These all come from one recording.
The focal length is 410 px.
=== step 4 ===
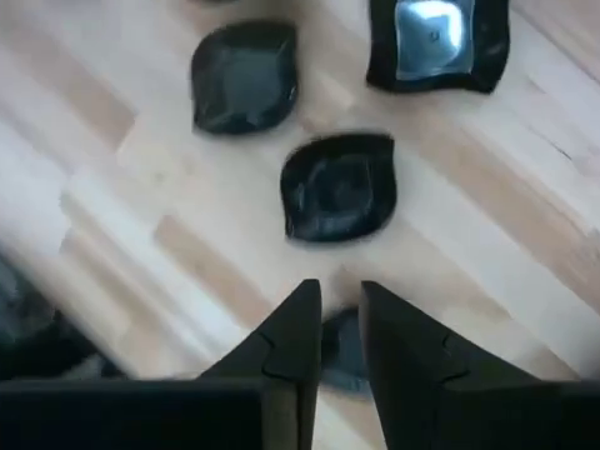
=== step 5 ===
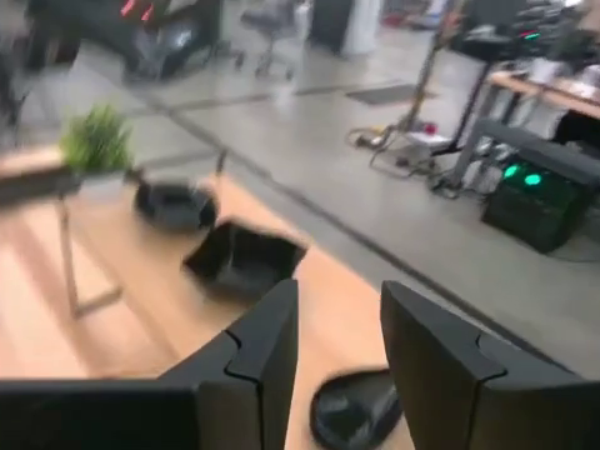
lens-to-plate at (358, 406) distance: 27.4 centimetres
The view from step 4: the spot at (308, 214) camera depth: 31.9 centimetres
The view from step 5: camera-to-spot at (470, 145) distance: 321.4 centimetres
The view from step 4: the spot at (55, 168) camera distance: 41.9 centimetres
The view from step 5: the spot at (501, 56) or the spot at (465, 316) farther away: the spot at (501, 56)
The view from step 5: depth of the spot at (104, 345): 48.3 centimetres
